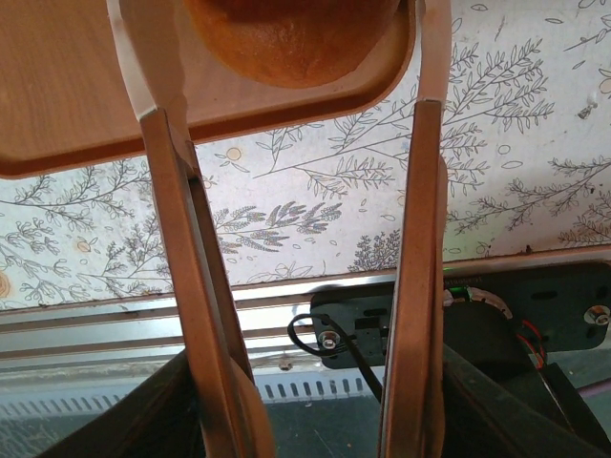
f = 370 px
> Is the camera more than 20 inches away from point <461, 343>? (Y/N)
N.
> What's the depth of point <35, 36> in this frame? (in inches)
7.5
> Does point <29, 354> or point <39, 15> sit farther from the camera?
point <29, 354>
> Which is closer: point <145, 37>, point <177, 370>?
point <177, 370>
> Report the point-to-point distance between point <39, 15> and point <321, 405>. (in inches)
13.0
